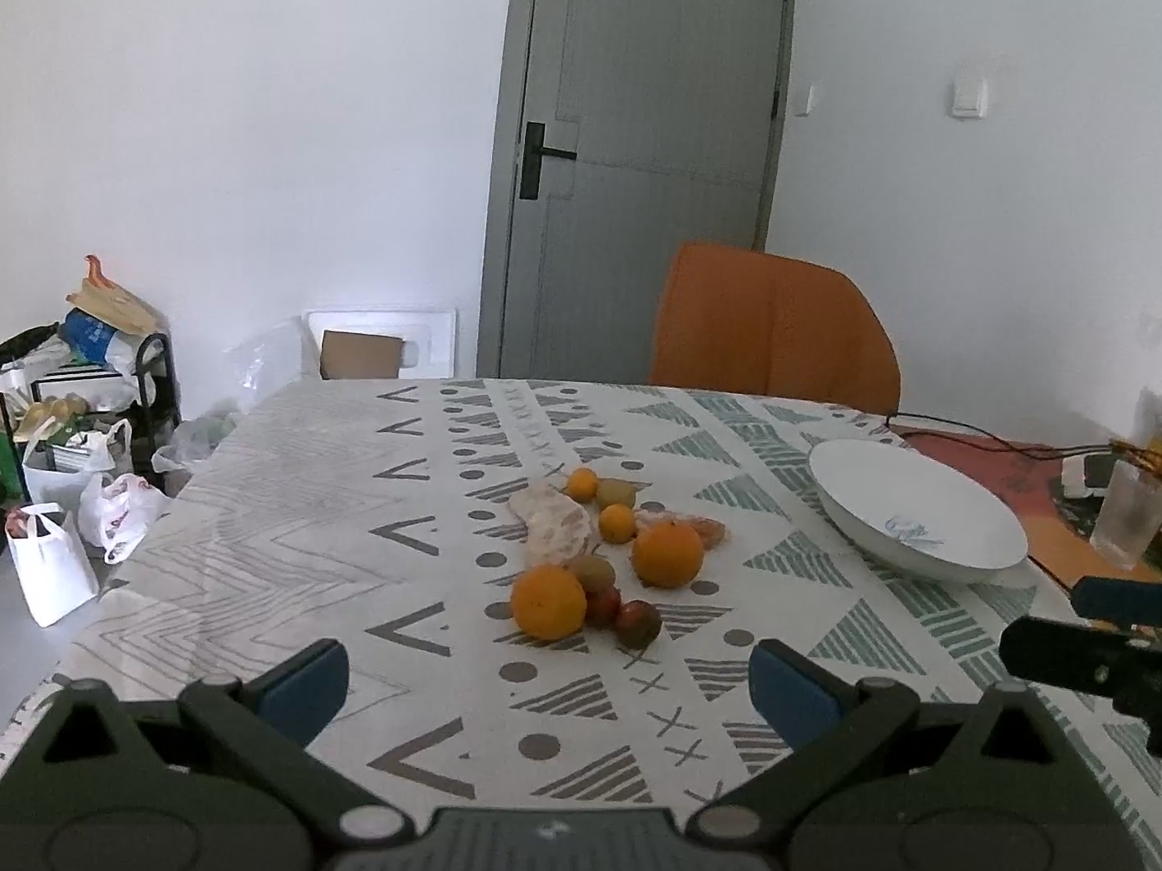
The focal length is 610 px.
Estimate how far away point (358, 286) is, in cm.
166.6
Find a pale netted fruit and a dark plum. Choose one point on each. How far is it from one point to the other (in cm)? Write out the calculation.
Pale netted fruit: pixel (554, 525), depth: about 38.5 cm
Dark plum: pixel (638, 623), depth: about 30.5 cm
Difference in the image plane: about 6.4 cm
Depth difference = 38.5 - 30.5 = 8.0 cm
Straight-line distance = sqrt(difference in the image plane^2 + depth difference^2) = sqrt(6.4^2 + 8.0^2) = 10.2 cm
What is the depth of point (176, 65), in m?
1.190
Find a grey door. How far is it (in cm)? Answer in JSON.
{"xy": [640, 159], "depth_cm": 160.3}
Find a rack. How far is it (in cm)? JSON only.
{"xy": [147, 387], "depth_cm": 150.4}
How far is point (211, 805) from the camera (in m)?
0.055
